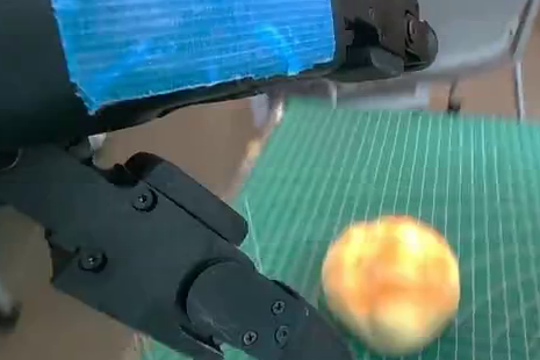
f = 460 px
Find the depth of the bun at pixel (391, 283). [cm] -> Approximately 23.4 cm.
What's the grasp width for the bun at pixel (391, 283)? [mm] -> 84 mm, roughly.
